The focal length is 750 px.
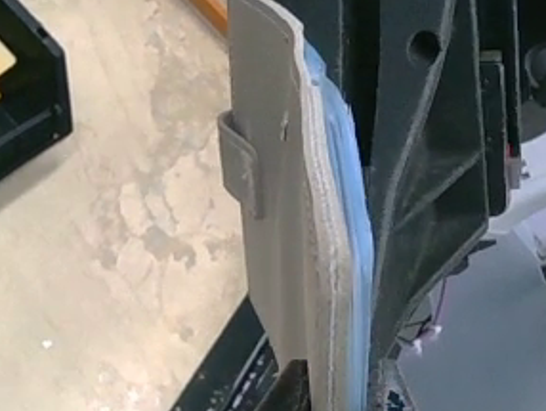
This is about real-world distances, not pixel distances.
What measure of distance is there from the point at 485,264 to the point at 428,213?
0.70 m

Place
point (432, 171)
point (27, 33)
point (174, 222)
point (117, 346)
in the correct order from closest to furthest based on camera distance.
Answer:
point (432, 171), point (27, 33), point (117, 346), point (174, 222)

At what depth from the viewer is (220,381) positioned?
23.15 inches

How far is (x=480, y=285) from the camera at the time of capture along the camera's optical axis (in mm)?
852

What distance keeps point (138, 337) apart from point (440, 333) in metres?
0.35

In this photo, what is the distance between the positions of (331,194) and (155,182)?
51.5 cm

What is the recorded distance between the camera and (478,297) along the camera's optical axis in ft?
2.76

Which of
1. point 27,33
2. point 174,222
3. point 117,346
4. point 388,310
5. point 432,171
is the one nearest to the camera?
point 388,310

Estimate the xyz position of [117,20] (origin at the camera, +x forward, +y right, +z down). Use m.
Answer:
(0.665, -0.128, -0.156)

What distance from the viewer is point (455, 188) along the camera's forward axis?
219 millimetres

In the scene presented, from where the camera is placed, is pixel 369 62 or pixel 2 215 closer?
pixel 369 62

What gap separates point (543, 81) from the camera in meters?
0.33

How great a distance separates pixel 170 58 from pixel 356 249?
1.958ft

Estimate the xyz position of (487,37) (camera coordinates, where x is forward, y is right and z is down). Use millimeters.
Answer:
(221, 65, -51)

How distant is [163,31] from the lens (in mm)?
695

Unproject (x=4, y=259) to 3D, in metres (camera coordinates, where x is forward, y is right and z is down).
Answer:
(0.520, -0.174, 0.036)

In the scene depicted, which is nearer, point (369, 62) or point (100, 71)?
point (369, 62)

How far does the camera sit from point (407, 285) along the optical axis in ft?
0.64

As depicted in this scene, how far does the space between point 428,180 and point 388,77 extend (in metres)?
0.04

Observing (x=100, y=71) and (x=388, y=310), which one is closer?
(x=388, y=310)

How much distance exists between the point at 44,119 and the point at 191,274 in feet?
0.53

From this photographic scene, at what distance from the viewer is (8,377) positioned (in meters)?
0.49

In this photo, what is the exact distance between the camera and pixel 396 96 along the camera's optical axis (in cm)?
18.6
